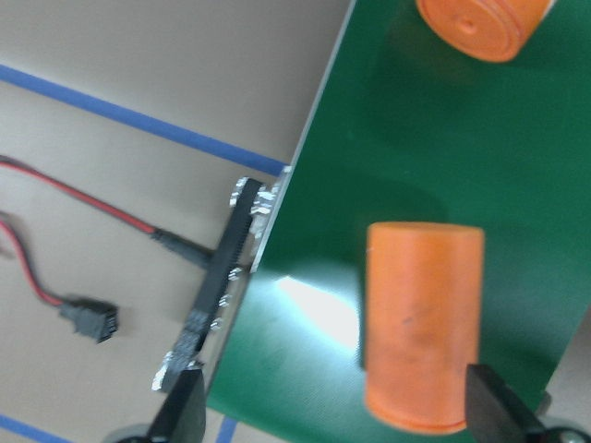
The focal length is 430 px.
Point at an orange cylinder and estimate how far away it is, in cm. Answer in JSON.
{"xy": [423, 265], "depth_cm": 17.6}
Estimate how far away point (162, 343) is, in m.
0.293
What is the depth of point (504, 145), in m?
0.192
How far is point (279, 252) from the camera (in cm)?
20.7
